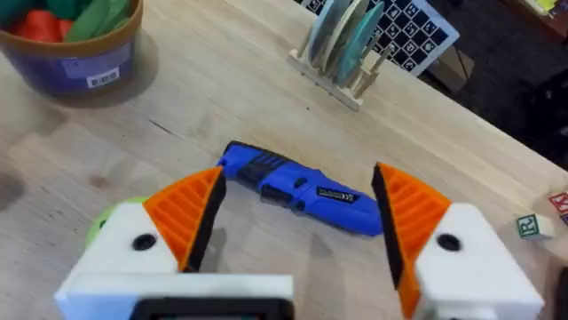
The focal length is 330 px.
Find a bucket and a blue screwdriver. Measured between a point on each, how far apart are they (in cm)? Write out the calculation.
Bucket: at (75, 68), depth ≈ 29.3 cm
Blue screwdriver: at (297, 188), depth ≈ 34.9 cm
Difference in the image plane ≈ 23.2 cm
Depth difference = 34.9 - 29.3 = 5.6 cm
Total distance = √(difference in the image plane² + depth difference²) = √(23.2² + 5.6²) = 23.9 cm
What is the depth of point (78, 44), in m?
0.272
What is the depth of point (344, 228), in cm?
39.0
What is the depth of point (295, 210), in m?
0.376
